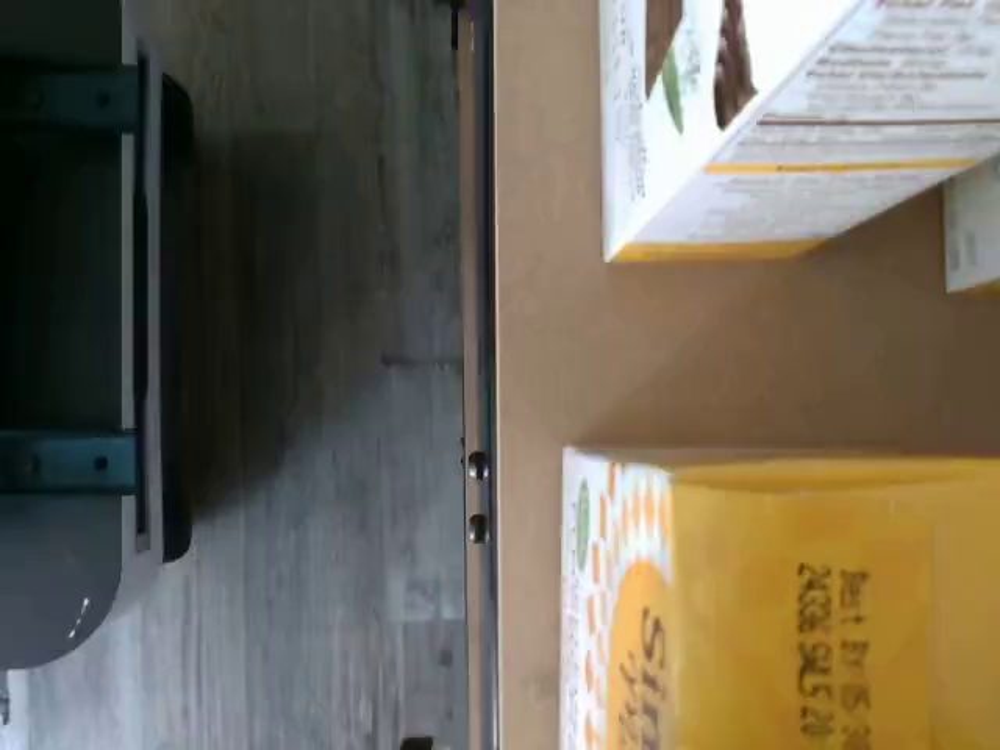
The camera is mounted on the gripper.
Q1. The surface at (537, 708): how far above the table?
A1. 0.000 m

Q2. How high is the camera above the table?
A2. 0.253 m

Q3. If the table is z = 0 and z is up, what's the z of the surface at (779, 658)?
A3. 0.135 m

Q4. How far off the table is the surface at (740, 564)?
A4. 0.134 m

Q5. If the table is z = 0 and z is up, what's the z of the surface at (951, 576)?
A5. 0.133 m

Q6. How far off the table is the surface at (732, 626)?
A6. 0.134 m

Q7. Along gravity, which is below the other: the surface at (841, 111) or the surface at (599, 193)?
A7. the surface at (599, 193)

